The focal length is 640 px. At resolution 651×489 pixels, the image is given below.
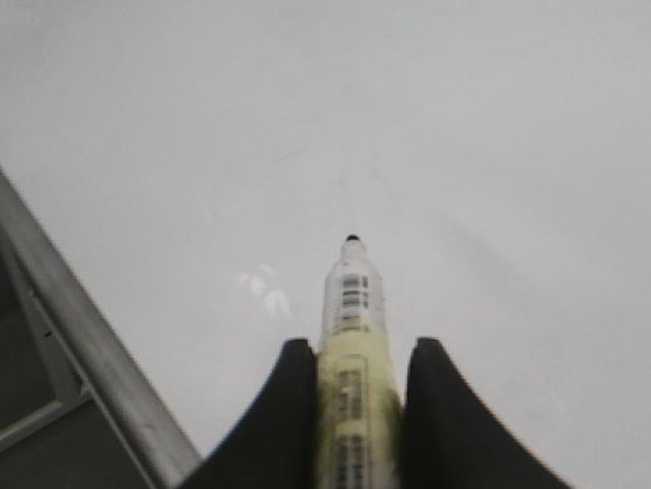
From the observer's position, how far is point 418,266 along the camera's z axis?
0.28m

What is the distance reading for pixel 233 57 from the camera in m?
0.35

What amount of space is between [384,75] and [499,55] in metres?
0.06

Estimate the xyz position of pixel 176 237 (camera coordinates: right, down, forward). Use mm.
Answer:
(-77, -4, 338)

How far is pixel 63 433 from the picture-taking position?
1.20 metres

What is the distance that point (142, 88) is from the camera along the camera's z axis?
1.244 feet

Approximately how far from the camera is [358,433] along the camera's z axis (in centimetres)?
10.1

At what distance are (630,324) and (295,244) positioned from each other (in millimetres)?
150

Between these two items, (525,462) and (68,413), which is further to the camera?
(68,413)

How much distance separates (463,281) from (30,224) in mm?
257

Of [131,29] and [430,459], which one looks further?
[131,29]

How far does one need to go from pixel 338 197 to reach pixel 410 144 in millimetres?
42

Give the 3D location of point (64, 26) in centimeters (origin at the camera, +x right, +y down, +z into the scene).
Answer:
(-16.9, -14.1, 42.6)

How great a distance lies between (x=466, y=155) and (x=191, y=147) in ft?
0.50

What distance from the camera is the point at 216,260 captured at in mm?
324

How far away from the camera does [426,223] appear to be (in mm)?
280

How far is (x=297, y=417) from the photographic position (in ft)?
0.29

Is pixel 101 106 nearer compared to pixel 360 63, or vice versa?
pixel 360 63

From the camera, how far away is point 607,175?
0.824 feet

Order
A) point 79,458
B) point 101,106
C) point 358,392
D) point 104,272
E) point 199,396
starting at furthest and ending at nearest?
1. point 79,458
2. point 101,106
3. point 104,272
4. point 199,396
5. point 358,392

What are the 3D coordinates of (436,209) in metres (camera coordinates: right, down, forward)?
(0.049, -0.016, 0.280)

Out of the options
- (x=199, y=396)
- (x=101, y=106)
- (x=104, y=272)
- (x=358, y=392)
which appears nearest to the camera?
(x=358, y=392)

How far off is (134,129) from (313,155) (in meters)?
0.12
